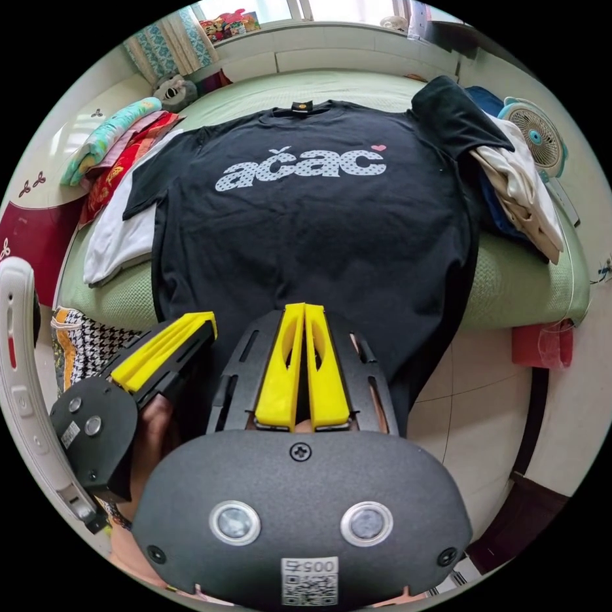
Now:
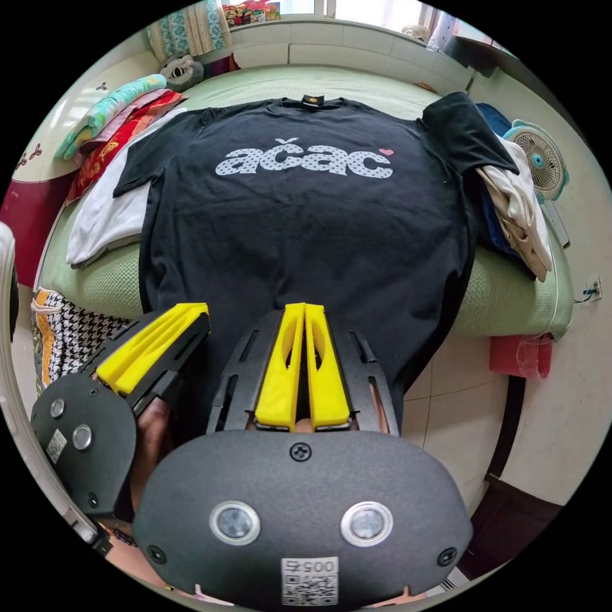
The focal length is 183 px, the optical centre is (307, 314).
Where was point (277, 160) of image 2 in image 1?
[272, 170]
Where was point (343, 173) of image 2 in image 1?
[336, 175]
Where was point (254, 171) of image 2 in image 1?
[250, 184]
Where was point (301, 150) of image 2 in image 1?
[294, 157]
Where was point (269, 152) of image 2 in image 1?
[263, 164]
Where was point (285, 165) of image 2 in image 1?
[279, 175]
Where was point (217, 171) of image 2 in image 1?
[217, 188]
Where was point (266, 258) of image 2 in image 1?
[266, 266]
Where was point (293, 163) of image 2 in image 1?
[287, 172]
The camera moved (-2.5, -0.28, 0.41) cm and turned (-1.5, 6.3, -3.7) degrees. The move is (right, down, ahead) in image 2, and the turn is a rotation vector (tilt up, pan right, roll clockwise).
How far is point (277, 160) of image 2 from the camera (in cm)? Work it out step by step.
In image 1: (272, 170)
Lens distortion: too large to triangulate
Depth ≈ 25.9 cm
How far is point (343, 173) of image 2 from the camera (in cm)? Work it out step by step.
In image 1: (336, 175)
Lens distortion: too large to triangulate
Depth ≈ 25.5 cm
